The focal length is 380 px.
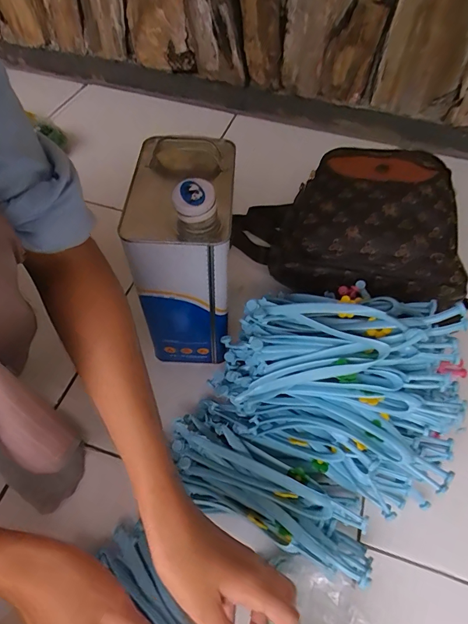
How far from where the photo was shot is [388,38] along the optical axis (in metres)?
0.684

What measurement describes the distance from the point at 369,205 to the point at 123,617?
486 millimetres

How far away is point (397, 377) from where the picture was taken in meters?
0.362

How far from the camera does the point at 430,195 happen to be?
49.8cm

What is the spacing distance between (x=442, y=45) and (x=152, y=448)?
2.617 ft

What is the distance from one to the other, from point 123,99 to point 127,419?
2.932ft

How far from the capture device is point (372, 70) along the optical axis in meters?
0.744

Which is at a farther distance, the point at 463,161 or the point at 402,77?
the point at 463,161

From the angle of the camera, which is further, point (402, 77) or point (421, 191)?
point (402, 77)

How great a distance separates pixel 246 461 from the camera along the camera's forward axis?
1.335 ft

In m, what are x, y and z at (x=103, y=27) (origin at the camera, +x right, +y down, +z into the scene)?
(-0.285, -0.621, 0.827)

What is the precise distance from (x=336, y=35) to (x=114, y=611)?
0.890m

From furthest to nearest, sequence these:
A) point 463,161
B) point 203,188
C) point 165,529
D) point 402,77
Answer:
1. point 463,161
2. point 402,77
3. point 203,188
4. point 165,529

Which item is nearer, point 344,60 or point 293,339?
point 293,339

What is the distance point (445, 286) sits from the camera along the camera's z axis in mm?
483

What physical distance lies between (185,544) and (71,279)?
0.205m

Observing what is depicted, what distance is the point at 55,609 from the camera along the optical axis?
0.760 feet

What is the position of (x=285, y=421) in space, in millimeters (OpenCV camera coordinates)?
(56, 119, 413)

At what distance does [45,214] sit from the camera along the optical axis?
0.252 metres

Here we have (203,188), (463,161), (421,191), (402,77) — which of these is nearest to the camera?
(203,188)

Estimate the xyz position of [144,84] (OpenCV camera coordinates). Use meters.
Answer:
(-0.211, -0.536, 0.892)

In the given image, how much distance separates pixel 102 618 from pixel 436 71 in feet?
2.936

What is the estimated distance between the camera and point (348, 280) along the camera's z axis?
1.686 feet
